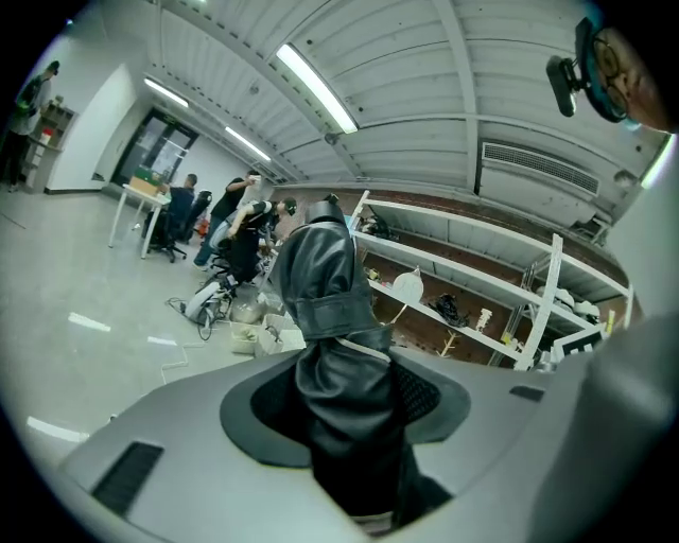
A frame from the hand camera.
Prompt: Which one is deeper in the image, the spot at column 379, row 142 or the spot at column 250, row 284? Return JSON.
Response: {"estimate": "spot at column 250, row 284"}

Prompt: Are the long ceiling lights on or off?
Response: On

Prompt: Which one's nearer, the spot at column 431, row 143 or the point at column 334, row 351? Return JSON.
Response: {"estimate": "point at column 334, row 351"}

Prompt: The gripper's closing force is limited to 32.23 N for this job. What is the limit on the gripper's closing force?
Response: The closing force is limited to 32.23 N.

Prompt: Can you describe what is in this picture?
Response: A fisheye view of a bright workshop shows a part wrapped in black leather-like material in front, white shelves holding assorted items, and several people in the background.

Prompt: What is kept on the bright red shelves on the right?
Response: The shelves are white, not red; they hold assorted items.

